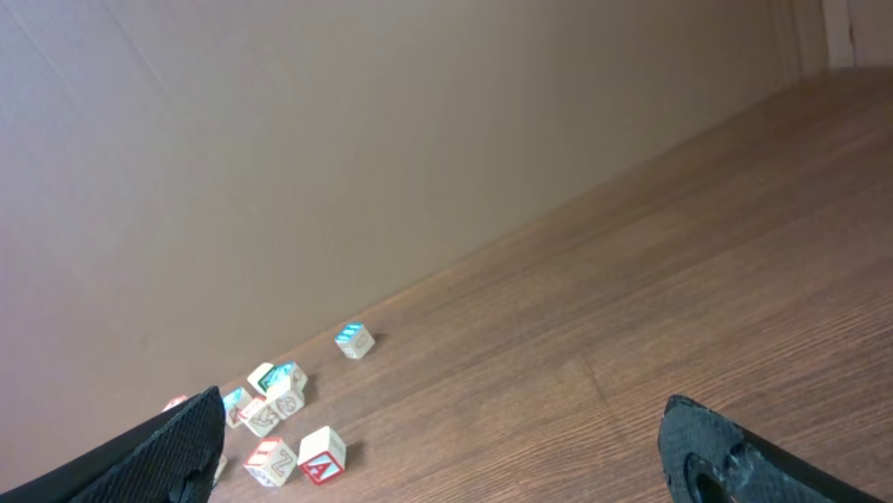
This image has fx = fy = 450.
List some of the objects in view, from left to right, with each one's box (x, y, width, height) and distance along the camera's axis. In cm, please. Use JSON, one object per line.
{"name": "white letter block", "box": [239, 397, 41, 40], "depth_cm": 50.0}
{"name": "white letter block", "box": [244, 437, 53, 49], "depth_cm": 41.2}
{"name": "white letter block", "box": [247, 362, 61, 33], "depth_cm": 55.7}
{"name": "white letter block", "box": [267, 379, 37, 40], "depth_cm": 50.3}
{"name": "white letter block", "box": [297, 426, 49, 59], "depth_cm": 37.6}
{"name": "white letter block", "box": [336, 323, 39, 36], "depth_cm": 53.8}

